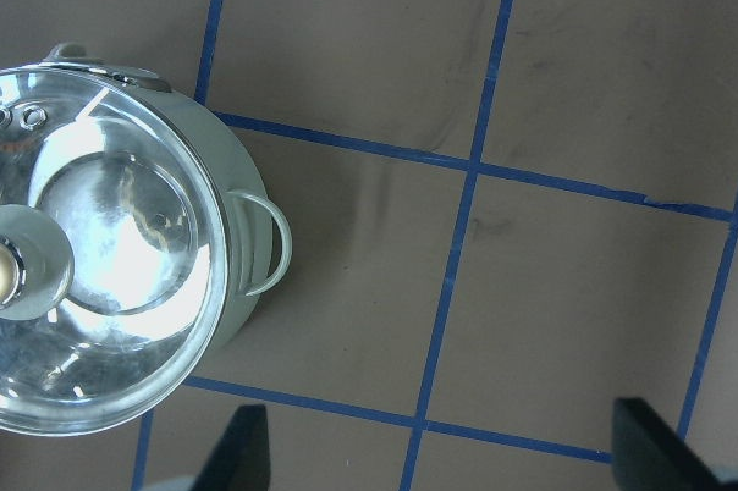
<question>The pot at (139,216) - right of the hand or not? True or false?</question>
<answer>False.</answer>
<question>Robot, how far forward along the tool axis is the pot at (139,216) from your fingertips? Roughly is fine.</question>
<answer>Something like 0.26 meters.</answer>
